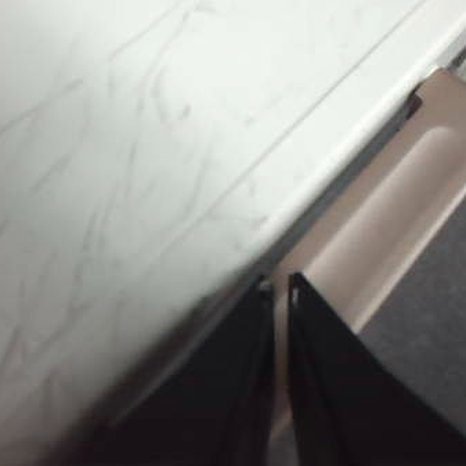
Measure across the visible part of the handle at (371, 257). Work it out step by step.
Actual size: about 2.2 cm
Opposite edges: (322, 218), (400, 280)
Size in the image = sqrt((400 - 322)^2 + (280 - 218)^2) = 100 px
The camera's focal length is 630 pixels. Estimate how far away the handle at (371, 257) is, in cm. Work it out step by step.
Distance from the camera = focal length * actual size / size in the image = 630 * 2.2 / 100 = 13.9 cm
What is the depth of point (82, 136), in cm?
13.4
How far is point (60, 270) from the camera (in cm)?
12.0
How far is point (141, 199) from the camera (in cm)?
12.8
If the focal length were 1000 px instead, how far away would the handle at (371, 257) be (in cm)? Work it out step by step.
Distance from the camera = focal length * actual size / size in the image = 1000 * 2.2 / 100 = 22.0 cm
